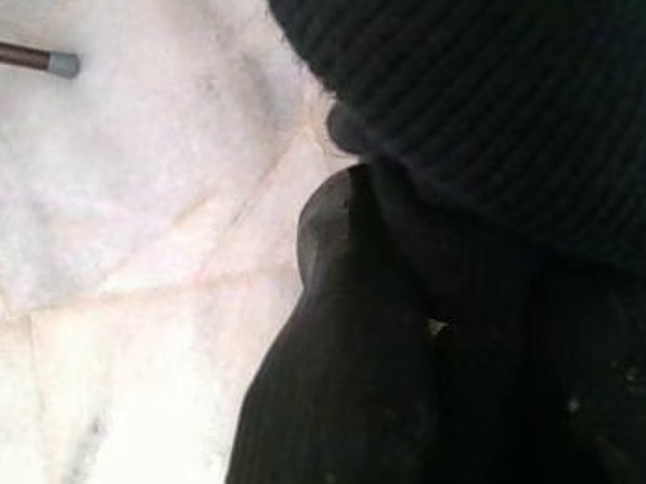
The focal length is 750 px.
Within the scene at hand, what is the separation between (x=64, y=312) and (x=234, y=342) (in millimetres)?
191

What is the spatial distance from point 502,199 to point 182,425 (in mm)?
703

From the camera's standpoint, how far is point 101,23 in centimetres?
78.0

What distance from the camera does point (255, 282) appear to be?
2.298 feet

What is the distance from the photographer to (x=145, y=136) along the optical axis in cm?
76.1

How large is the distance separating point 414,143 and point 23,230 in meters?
0.818

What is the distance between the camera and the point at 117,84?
2.553 ft

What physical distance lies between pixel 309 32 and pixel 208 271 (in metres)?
0.674

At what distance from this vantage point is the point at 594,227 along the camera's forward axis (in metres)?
0.061

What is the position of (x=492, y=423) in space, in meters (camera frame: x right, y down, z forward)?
(0.015, 0.016, 0.065)

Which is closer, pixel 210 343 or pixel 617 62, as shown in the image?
pixel 617 62

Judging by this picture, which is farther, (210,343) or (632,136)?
(210,343)

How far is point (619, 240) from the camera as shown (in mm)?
62

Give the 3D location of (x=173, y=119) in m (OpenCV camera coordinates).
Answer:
(-0.148, -0.123, 0.752)

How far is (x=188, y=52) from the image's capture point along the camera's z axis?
2.452ft

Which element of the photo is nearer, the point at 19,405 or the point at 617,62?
the point at 617,62

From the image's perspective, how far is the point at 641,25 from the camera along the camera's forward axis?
2.11 inches

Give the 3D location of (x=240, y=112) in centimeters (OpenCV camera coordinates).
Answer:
(-8.0, -12.8, 73.1)

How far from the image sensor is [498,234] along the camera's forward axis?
66 millimetres

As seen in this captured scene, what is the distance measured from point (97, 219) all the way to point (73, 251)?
4.1 cm
